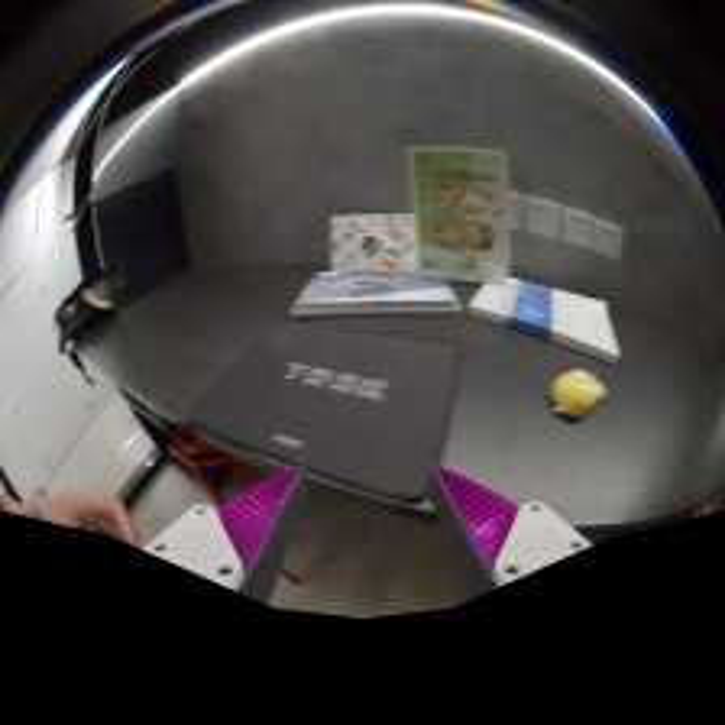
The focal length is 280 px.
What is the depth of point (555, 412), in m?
0.271
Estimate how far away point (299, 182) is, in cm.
61.5
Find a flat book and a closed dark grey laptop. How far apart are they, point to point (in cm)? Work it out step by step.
Flat book: pixel (377, 296), depth ≈ 48.8 cm
Closed dark grey laptop: pixel (325, 396), depth ≈ 31.2 cm
Gap across the image ≈ 16.7 cm
Depth gap = 48.8 − 31.2 = 17.6 cm
Distance = √(gap across the image² + depth gap²) = √(16.7² + 17.6²) = 24.3 cm
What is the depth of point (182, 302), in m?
0.631
